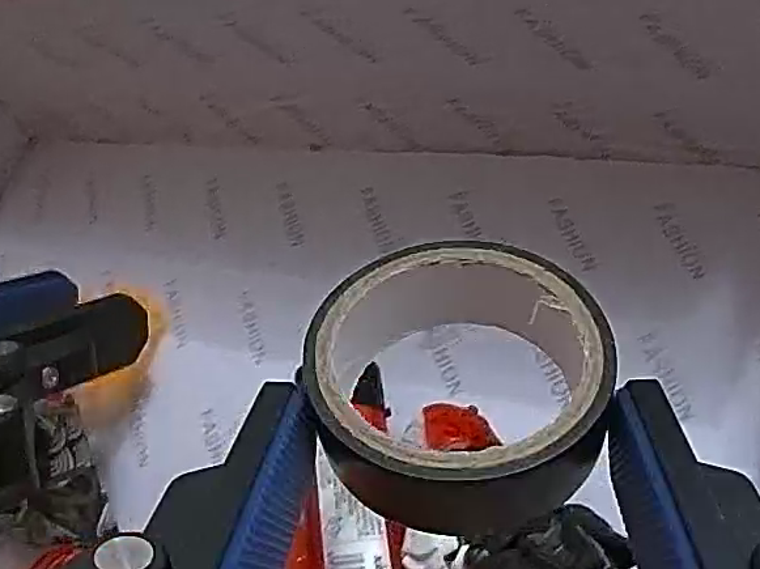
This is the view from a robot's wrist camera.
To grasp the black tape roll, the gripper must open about 4.4 cm.
